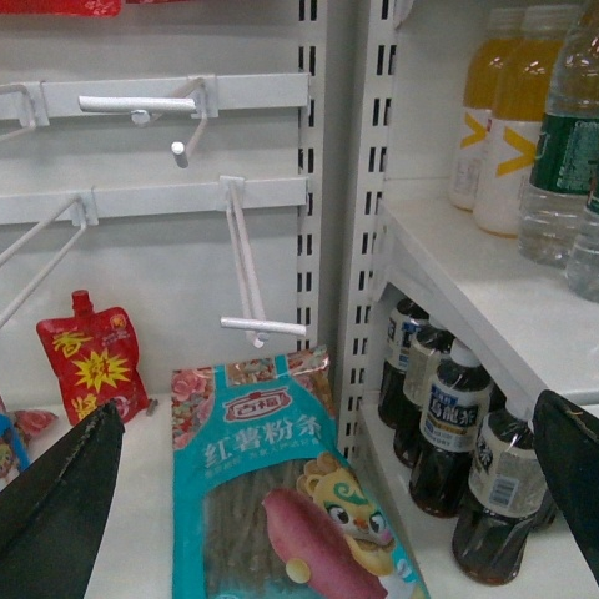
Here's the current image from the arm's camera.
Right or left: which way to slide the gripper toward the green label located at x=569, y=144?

Right

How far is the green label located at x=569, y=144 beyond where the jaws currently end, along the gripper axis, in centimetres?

29.8cm

